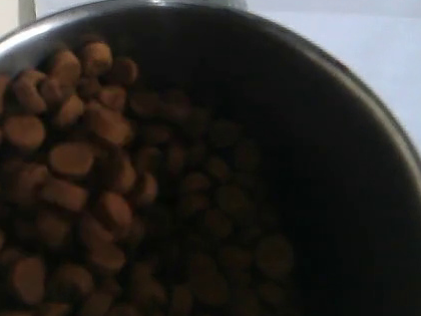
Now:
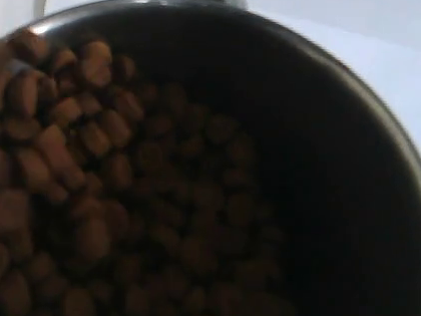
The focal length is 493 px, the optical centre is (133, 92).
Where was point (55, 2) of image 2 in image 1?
hidden
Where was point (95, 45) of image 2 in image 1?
moved
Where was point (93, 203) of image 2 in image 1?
moved
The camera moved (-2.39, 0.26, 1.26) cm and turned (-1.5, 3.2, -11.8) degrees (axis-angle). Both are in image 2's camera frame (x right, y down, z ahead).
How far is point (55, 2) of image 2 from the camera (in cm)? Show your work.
In image 1: hidden, so can't triangulate
Depth ≈ 42.6 cm
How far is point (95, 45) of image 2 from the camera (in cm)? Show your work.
In image 1: it moved, so can't triangulate
Depth ≈ 10.6 cm
